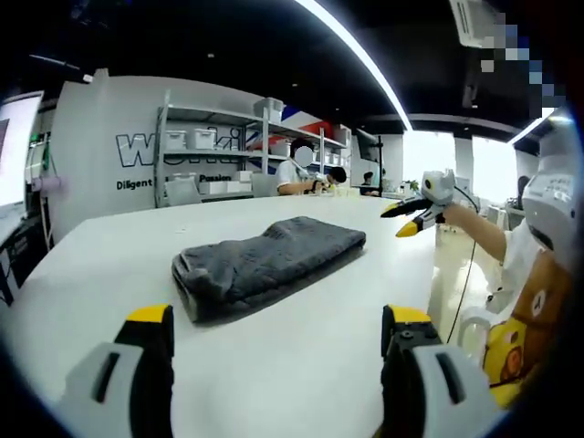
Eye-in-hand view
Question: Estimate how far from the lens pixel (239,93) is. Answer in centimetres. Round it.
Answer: roughly 284cm

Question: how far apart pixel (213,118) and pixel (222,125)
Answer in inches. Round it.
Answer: roughly 18in

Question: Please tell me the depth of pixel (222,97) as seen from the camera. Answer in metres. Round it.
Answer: roughly 2.58m

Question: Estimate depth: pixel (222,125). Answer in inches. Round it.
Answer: roughly 107in

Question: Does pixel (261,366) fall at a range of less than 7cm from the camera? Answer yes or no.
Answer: no

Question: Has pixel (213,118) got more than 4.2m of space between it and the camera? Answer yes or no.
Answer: no

